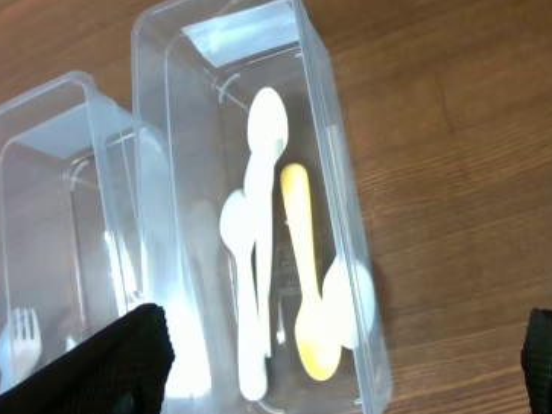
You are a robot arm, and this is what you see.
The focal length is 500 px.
**What about the yellow spoon at (321, 349), within 20 cm of the jaw tips? (Y/N)**
N

**Should the end effector go left or right so it's aligned with the white spoon at (236, 226)?**
Left

**Does the TCP fall short of the white spoon at (236, 226) after 40 cm along its heading? (Y/N)**
N

